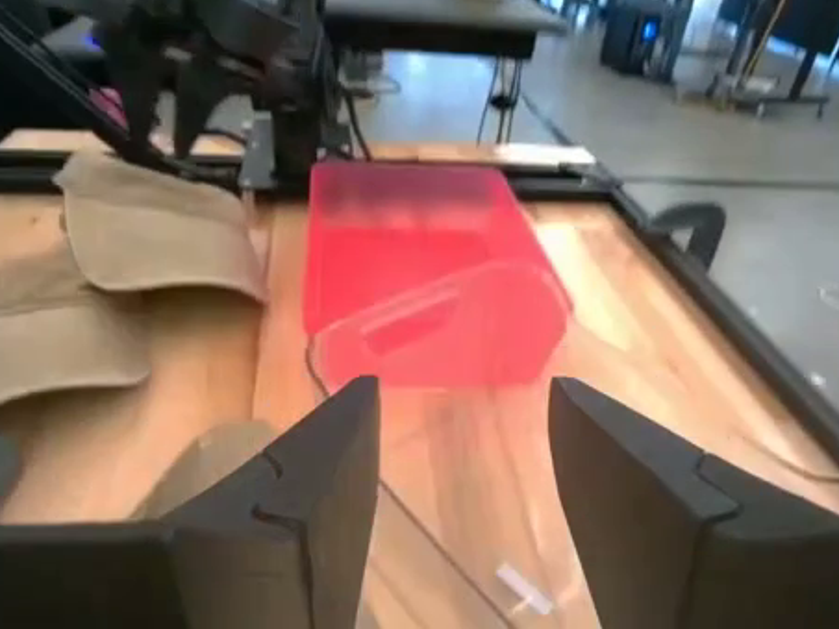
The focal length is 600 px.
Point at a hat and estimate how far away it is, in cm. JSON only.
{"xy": [156, 224], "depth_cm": 44.1}
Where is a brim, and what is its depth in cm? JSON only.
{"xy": [8, 357], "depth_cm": 35.3}
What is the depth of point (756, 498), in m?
0.065
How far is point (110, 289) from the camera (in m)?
0.405
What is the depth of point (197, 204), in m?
0.475
